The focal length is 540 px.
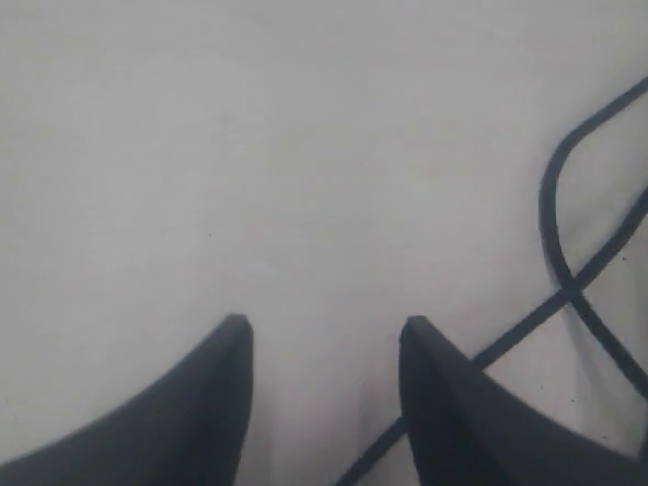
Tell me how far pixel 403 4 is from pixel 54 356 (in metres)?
0.276

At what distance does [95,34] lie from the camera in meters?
0.312

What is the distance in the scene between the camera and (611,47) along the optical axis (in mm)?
330

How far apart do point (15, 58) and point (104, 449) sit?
1.009 ft

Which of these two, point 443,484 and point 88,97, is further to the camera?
point 88,97

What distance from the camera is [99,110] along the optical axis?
0.295 meters

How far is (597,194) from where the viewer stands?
0.956 ft

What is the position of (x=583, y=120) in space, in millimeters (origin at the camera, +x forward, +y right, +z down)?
(307, 149, -70)

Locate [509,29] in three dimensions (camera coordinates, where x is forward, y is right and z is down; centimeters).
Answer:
(33.1, 11.5, -13.3)

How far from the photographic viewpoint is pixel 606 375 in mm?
256

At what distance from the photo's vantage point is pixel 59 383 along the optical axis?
244 mm

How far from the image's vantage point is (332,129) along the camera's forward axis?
298mm

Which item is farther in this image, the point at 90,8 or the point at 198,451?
the point at 90,8

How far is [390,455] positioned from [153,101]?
21.8 cm

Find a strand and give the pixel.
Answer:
(576, 288)

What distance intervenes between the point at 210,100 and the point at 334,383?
0.168 m

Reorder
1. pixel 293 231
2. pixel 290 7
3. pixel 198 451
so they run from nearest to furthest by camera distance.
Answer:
pixel 198 451 < pixel 293 231 < pixel 290 7

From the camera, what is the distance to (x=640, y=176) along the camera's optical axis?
29.7cm
